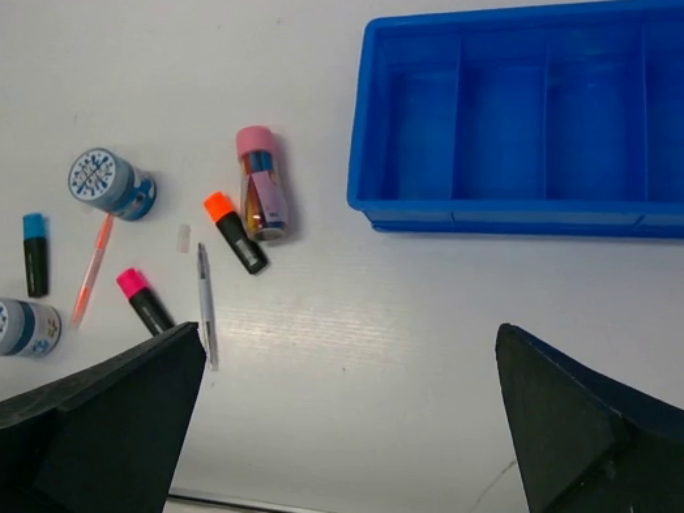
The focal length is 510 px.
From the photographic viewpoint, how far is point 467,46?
1.674 ft

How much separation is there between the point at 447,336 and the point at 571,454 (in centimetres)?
40.9

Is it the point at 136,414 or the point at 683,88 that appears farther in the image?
the point at 683,88

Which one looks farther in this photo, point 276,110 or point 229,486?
point 276,110

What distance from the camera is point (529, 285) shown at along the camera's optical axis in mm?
483

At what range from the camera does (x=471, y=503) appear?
0.455 m

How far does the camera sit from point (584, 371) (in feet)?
0.338

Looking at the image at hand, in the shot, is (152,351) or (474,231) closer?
(152,351)

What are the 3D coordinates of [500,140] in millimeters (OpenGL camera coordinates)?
(163, 119, -521)

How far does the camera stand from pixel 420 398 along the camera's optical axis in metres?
0.488

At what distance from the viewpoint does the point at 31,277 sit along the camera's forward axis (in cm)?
63.3

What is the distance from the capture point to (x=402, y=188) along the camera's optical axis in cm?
53.7

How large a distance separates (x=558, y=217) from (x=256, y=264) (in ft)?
1.007

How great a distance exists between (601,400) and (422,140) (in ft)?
1.586

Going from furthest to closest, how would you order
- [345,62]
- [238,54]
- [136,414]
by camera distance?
1. [238,54]
2. [345,62]
3. [136,414]

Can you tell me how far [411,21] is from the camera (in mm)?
491

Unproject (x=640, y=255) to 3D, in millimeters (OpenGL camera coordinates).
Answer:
(278, 1, -461)

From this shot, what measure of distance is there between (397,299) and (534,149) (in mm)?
205

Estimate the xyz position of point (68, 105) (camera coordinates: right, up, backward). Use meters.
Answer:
(-0.362, 0.201, -0.698)

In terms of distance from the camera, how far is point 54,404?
8.8 cm

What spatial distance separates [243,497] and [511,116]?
47.6 centimetres

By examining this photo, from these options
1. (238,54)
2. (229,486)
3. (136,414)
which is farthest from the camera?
(238,54)

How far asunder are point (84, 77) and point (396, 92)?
0.431 meters
